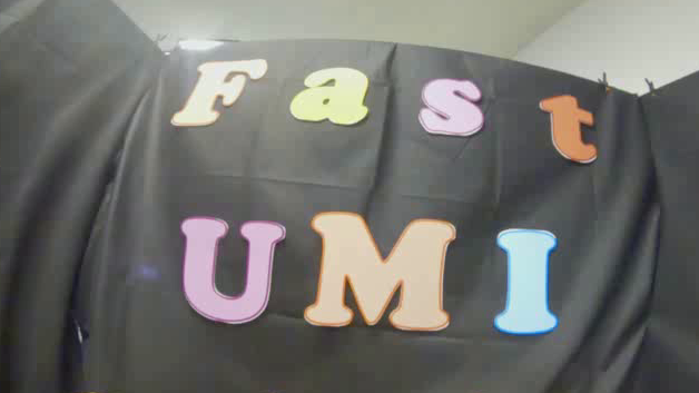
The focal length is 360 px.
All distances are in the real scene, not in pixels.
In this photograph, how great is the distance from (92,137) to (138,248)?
0.455 m

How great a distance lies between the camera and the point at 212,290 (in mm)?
932

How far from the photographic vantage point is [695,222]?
680mm

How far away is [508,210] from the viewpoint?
3.094 feet

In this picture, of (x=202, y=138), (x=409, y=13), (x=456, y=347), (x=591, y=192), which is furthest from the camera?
(x=409, y=13)

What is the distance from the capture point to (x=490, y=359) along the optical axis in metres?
0.777

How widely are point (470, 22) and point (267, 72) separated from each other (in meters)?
1.883

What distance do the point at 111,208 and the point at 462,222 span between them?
3.471ft

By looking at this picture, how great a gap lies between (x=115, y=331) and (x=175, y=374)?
252 millimetres

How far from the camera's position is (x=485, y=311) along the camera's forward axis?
83.4 cm

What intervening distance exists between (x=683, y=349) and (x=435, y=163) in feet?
3.025

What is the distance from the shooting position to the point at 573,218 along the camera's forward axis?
2.964 feet

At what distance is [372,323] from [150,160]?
2.989ft

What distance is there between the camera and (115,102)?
1.055 m

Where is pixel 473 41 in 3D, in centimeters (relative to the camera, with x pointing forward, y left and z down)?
(255.1, -92.0, -145.5)

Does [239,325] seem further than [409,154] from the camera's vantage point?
No

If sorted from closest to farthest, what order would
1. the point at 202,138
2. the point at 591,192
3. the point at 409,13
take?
the point at 591,192, the point at 202,138, the point at 409,13

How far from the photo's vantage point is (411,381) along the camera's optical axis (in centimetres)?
78.6

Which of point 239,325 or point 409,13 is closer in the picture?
point 239,325

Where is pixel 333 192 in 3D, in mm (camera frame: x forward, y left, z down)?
(1006, 45, -15)

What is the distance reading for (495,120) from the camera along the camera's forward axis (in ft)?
3.486

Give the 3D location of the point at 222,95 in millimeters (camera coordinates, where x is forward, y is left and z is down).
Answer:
(1196, 447, -423)

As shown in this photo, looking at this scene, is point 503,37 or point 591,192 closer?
point 591,192
